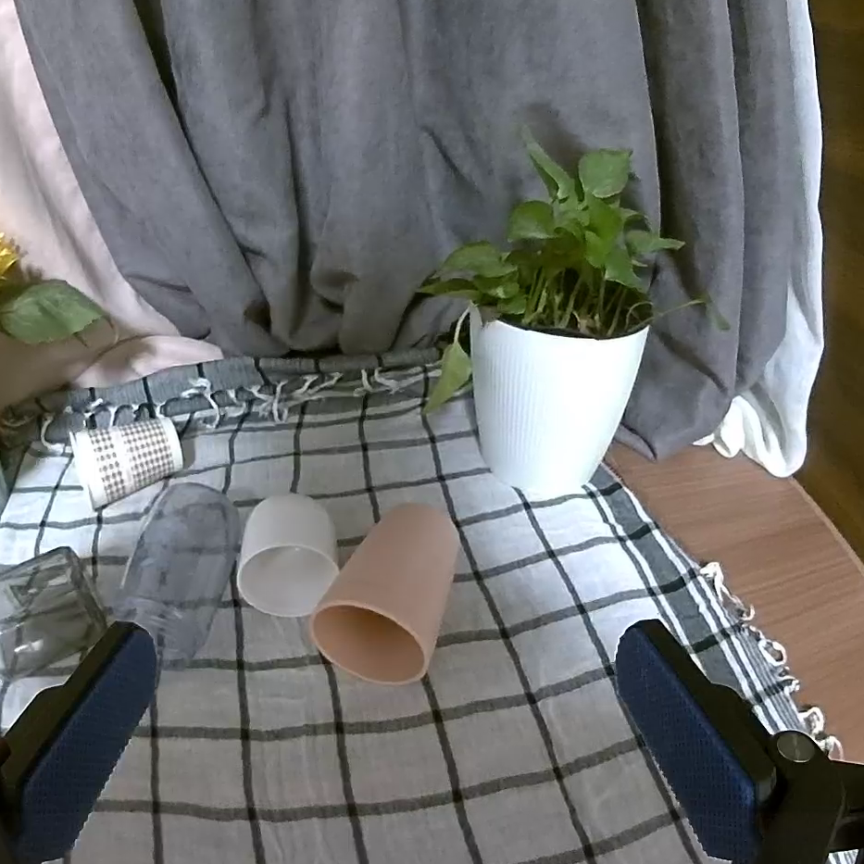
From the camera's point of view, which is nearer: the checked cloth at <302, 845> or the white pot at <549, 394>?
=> The checked cloth is the nearer one.
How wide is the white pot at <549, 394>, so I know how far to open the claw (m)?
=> 0.118 m wide.
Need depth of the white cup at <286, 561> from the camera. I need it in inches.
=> It's roughly 14.1 in from the lens.
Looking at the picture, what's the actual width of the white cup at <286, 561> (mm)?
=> Somewhere near 63 mm.
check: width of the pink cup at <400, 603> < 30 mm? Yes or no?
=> no
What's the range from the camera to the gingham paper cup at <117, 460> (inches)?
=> 17.8 in from the camera.
